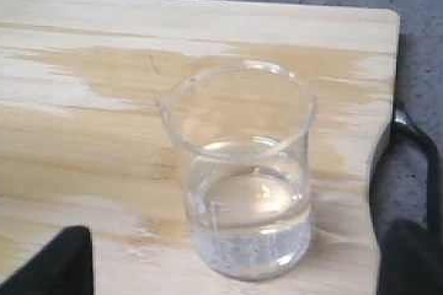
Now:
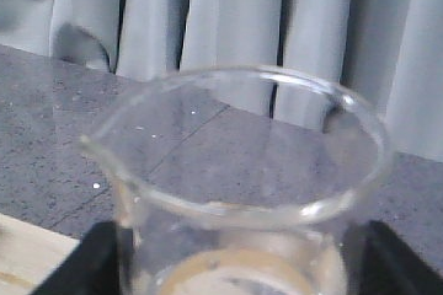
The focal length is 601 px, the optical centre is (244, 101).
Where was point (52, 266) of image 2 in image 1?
[22, 9]
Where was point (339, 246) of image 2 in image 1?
moved
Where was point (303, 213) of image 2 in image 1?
moved
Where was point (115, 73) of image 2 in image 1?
out of view
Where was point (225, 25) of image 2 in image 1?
out of view
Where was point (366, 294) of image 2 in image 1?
on the gripper
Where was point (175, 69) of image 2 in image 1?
out of view
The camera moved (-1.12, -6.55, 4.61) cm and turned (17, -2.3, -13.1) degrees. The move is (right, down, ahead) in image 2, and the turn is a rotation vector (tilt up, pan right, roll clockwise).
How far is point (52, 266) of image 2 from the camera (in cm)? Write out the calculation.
Match in image 1: (22, 9)
Lens distortion: small
Corrected for the turn = (22, 9) rotated by (-17, 2.3, 13.1) degrees = (57, 143)
Disparity in y = 143 - 266 = -123 px
Pixels from centre = 143 - 101 = 42 px
Depth = (focal length × move down - pixels from centre × move ahead) / disparity = (601 × (-6.55) - 42 × 4.61) / (-123) = (-3936.55 - 193.62) / (-123) = -4130.17 / (-123) = 33.6 cm
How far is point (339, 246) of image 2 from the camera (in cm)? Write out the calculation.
Match in image 1: it moved, so can't triangulate
Depth ≈ 10.0 cm
